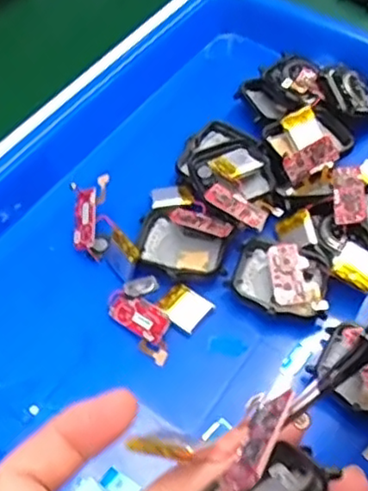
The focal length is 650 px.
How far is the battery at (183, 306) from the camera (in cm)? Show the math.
Endpoints: (168, 291), (201, 321)
Physical size ≈ 2.1 cm
Size in pixels = √((201 − 168)² + (321 − 291)²) = 45 px
Distance = focal length × physical size / size in pixels = 650 × 2.1 / 45 = 30.3 cm
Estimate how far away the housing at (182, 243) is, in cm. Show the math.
Endpoints: (137, 242), (228, 242)
Physical size ≈ 4.4 cm
Size in pixels = 228 − 137 = 91 px
Distance = focal length × physical size / size in pixels = 650 × 4.4 / 91 = 31.4 cm
